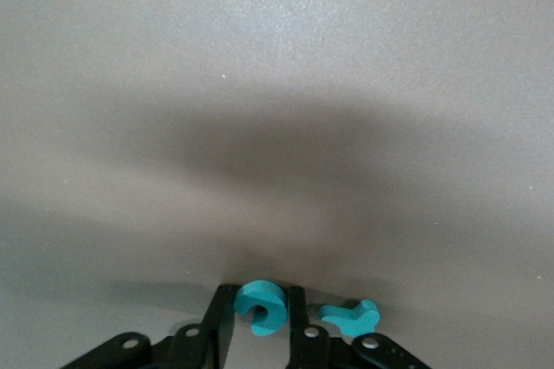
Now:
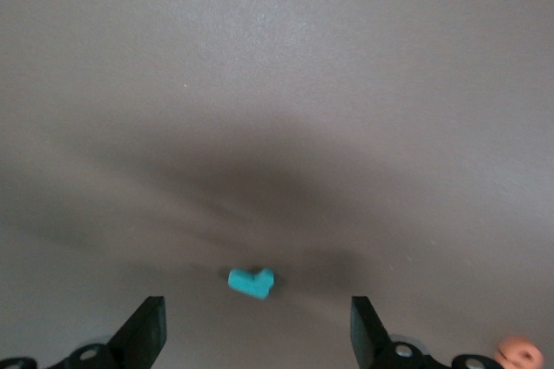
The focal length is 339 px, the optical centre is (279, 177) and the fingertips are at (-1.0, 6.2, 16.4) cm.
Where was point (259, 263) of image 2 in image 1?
[355, 296]
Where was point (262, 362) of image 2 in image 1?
out of view
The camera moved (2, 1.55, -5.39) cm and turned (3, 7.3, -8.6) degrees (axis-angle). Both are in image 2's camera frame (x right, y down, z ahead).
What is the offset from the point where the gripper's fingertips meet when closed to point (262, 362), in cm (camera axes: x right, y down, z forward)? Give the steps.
Match in image 1: out of view, so can't triangulate
Estimated depth ≈ 22.5 cm
Right of the camera = (x - centre x) · depth / focal length = (262 - 279) · 22.5 / 339 = -1.1 cm
Down from the camera = (y - centre y) · depth / focal length = (362 - 177) · 22.5 / 339 = 12.3 cm
From the fingertips = (right, down, depth) - fingertips = (-1.1, 12.3, 22.5) - (-1.0, 6.2, 16.4) = (-0.1, 6.1, 6.1) cm
Is that point where the fingertips would close? no
